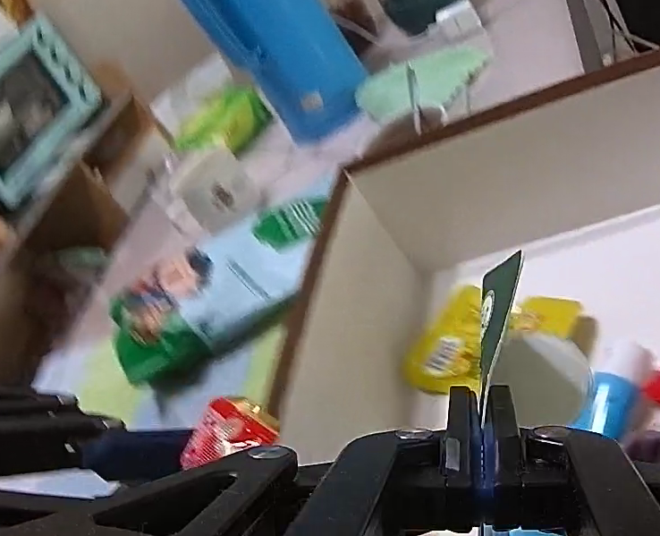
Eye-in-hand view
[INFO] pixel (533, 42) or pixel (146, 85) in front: Pixel (533, 42)
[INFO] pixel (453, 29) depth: 0.802m
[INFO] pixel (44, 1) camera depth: 1.557m
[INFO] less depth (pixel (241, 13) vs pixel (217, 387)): Pixel (217, 387)
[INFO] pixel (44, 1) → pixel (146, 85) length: 0.374m
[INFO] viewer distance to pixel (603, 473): 0.082m
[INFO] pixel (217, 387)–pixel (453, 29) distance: 0.529m
